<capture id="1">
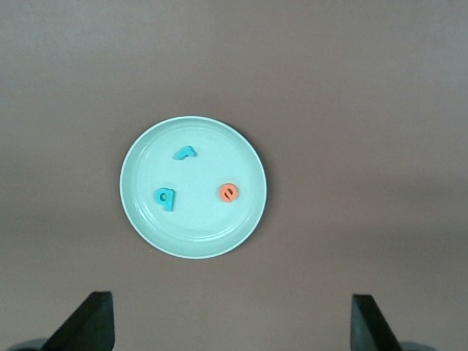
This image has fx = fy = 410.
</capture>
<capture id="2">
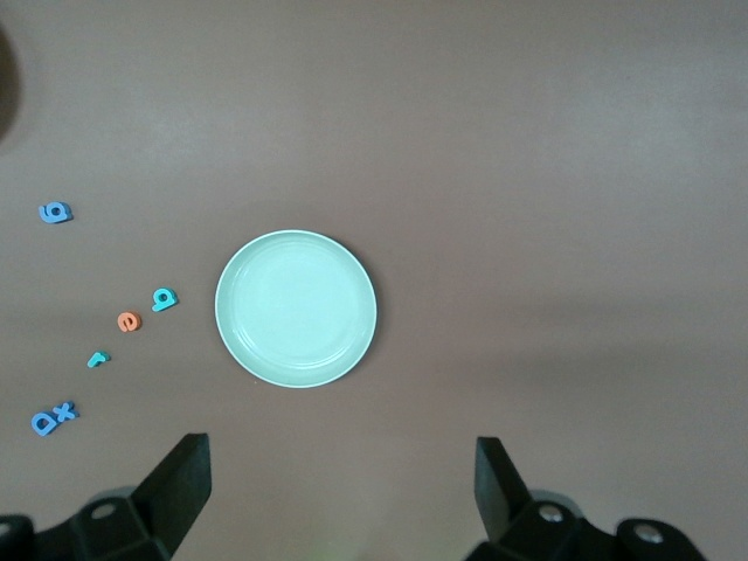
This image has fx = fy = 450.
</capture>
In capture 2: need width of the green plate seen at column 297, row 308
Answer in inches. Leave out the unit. 8
